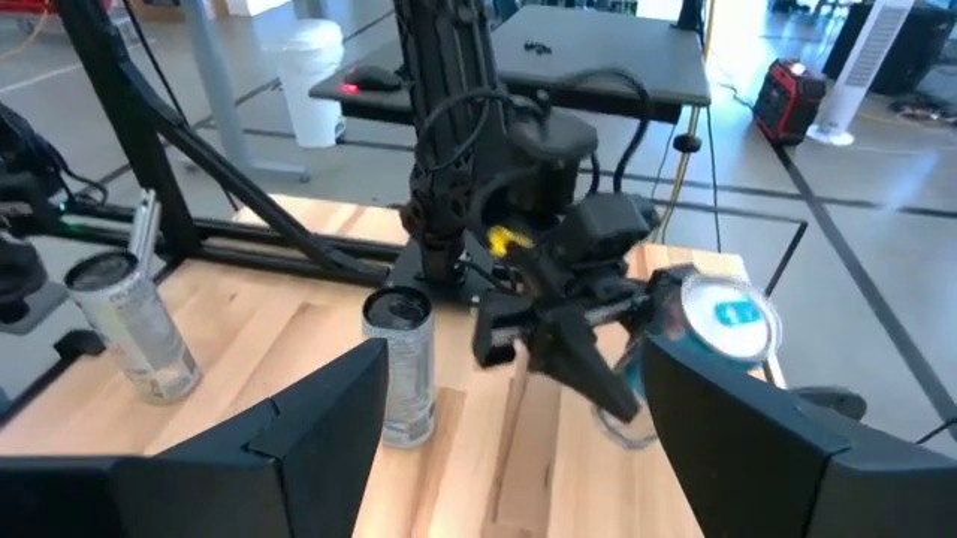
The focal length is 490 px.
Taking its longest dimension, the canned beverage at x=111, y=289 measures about 16 centimeters.
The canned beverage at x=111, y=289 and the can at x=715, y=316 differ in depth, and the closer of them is the can.
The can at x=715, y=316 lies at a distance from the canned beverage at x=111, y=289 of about 45 centimeters.
